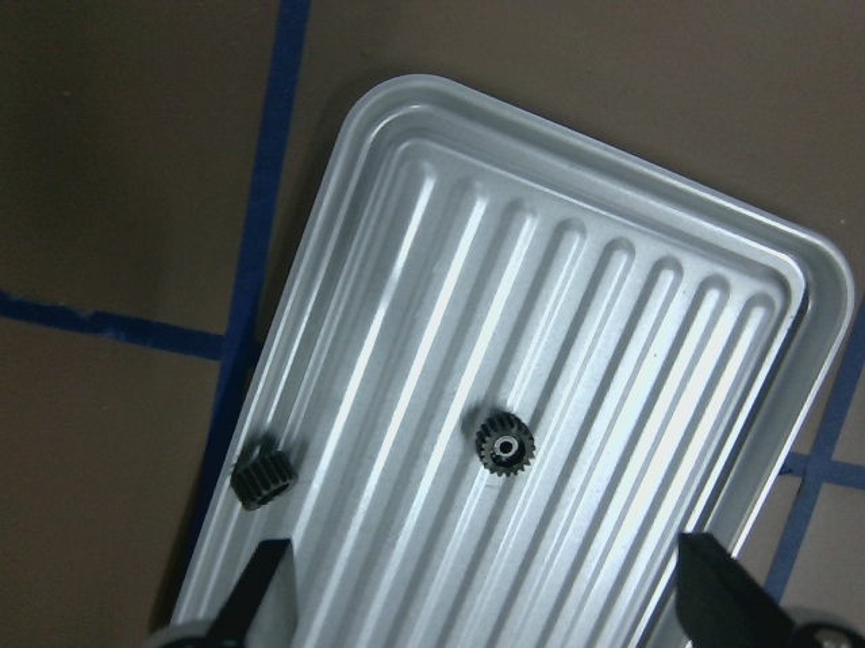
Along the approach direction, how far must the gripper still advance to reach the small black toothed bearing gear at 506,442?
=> Roughly 7.7 cm.
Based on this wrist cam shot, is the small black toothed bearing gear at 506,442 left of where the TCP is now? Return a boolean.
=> False
